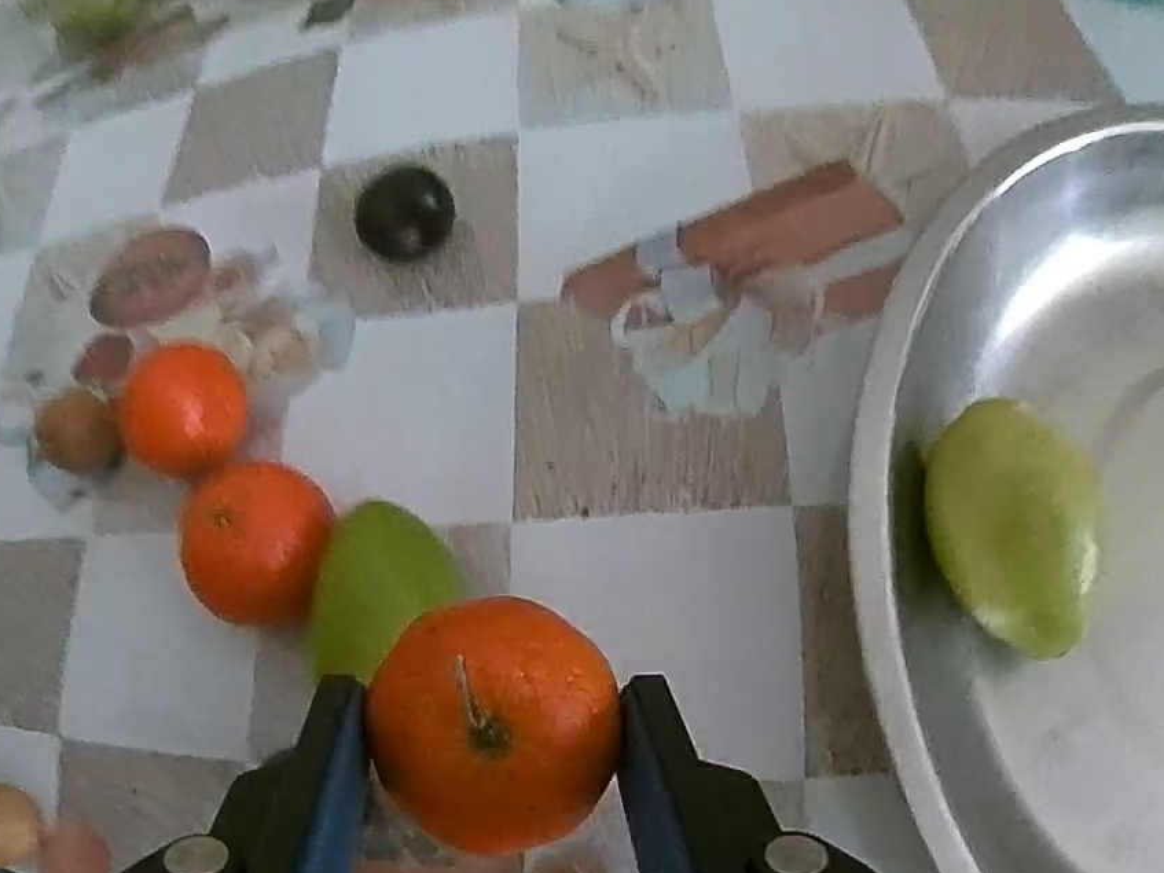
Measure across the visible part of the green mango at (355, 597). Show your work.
True size ≈ 3.5 cm
Edges: (309, 638), (434, 530)
Apparent size = sqrt((434 - 309)^2 + (638 - 530)^2) = 165 px
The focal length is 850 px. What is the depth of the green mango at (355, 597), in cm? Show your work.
Distance = focal length * true size / apparent size = 850 * 3.5 / 165 = 18.0 cm
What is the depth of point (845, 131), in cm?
21.4
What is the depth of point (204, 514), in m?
0.190
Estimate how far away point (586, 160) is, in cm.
23.4
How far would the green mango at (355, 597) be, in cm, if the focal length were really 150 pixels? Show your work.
Distance = focal length * true size / apparent size = 150 * 3.5 / 165 = 3.2 cm
